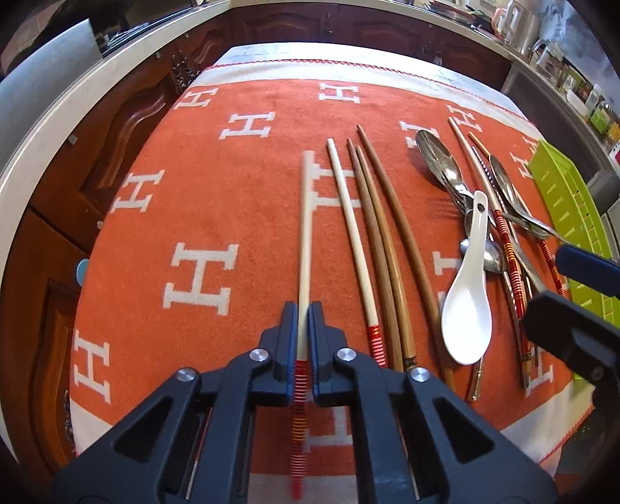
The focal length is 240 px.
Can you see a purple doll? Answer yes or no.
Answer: No
please estimate depth for the spot at pixel (144, 301)
Answer: 129 mm
How far off is the spot at pixel (257, 208) from whoever took this picture?
Answer: 160 mm
I need the actual distance from the spot at pixel (290, 346) to the pale chopstick at (305, 248), not the on-screen one.
Answer: 68 mm
What's the depth to the spoon at (467, 306)?
Answer: 120 mm
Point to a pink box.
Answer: Not in frame
